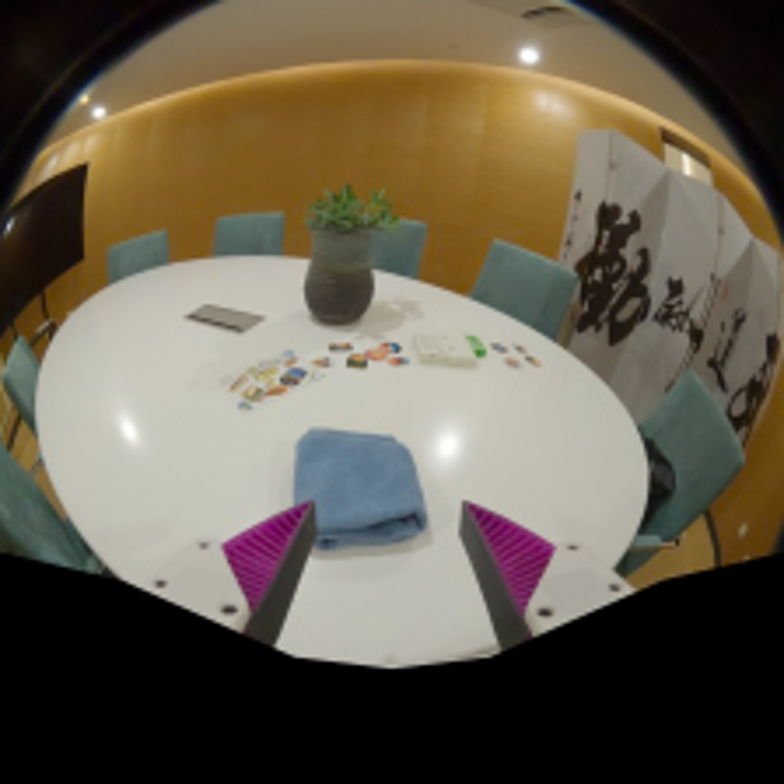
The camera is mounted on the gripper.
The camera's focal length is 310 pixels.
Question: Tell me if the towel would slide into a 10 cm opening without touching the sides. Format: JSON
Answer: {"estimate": false}

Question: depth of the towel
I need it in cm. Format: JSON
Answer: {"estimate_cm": 39.3}

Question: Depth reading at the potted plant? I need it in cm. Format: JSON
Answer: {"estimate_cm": 76.3}

